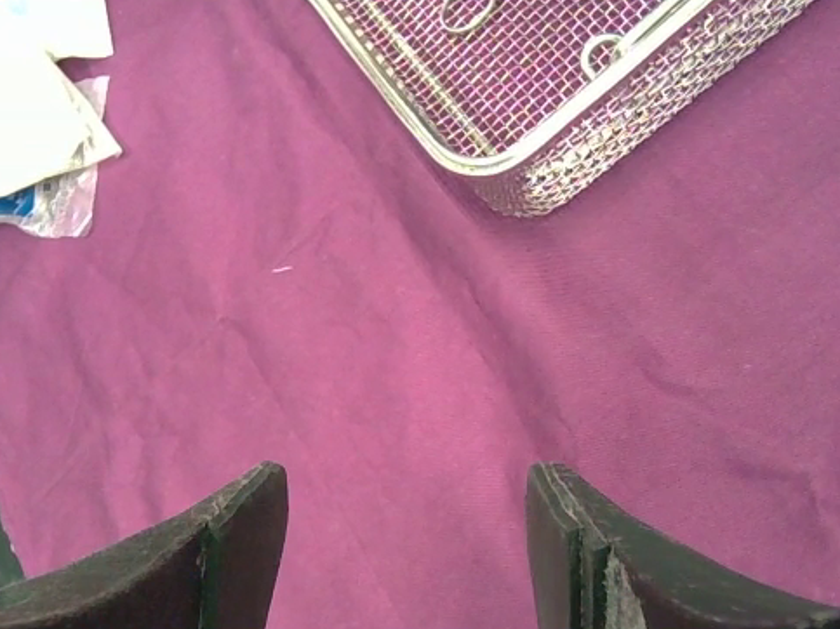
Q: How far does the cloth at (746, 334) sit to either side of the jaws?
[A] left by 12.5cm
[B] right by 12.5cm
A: B
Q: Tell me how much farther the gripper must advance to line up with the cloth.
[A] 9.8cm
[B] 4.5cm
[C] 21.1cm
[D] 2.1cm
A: A
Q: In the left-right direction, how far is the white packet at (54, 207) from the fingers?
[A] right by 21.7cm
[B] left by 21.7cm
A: B
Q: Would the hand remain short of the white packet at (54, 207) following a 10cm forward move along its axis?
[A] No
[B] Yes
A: B
